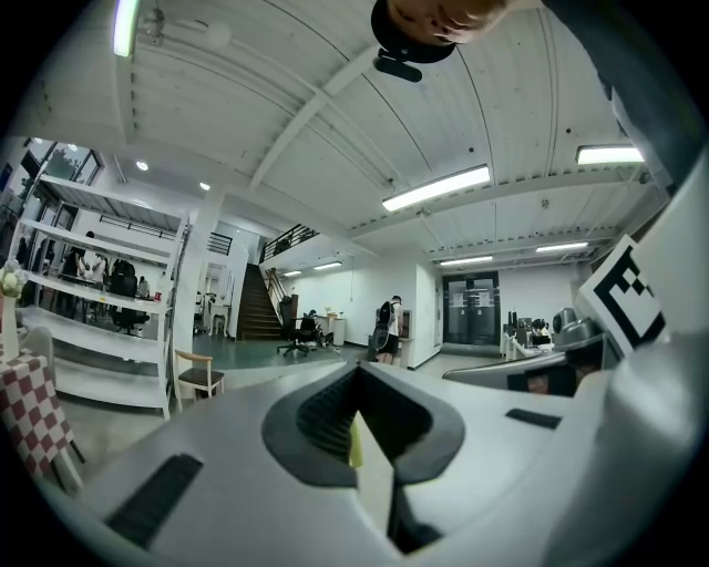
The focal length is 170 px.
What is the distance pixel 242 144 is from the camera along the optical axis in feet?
4.315

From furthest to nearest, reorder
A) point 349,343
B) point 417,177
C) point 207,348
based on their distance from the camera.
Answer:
point 349,343
point 207,348
point 417,177

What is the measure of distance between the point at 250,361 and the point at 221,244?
5.644 metres

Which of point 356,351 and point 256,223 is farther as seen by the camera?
point 256,223

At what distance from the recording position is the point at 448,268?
514.1 centimetres

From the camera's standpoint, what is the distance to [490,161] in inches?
50.12

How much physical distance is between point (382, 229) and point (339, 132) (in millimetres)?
1707

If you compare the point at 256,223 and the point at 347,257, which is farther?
the point at 256,223

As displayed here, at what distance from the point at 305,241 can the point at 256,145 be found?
287.4 cm

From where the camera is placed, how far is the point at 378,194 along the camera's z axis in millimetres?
2173

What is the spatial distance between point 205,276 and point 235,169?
5.192 m

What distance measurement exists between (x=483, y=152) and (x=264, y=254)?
22.260 feet

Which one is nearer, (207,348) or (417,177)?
(417,177)

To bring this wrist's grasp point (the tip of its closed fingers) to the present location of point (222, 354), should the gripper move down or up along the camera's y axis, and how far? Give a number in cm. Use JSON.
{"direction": "down", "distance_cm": 105.8}

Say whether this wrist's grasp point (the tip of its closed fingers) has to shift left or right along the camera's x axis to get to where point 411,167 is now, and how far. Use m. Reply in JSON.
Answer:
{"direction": "right", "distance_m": 0.643}

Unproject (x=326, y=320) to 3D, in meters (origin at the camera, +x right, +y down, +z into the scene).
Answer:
(-0.811, 1.123, 4.621)

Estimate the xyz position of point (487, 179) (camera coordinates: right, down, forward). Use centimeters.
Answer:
(122.9, -93.7, 115.1)

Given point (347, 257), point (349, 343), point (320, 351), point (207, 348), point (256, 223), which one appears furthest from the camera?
point (256, 223)

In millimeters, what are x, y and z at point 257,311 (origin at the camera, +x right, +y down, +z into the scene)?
(-2629, 829, 4098)

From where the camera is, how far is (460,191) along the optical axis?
73.05 inches

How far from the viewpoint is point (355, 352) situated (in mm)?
3510

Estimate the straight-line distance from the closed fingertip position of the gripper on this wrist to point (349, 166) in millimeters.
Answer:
2127

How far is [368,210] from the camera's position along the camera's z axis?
259.2cm

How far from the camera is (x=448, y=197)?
6.635 ft

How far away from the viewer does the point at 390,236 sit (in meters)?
3.431

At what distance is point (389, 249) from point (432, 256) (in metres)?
1.144

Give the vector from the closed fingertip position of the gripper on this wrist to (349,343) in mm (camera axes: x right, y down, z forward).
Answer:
(-150, 1641, 4212)
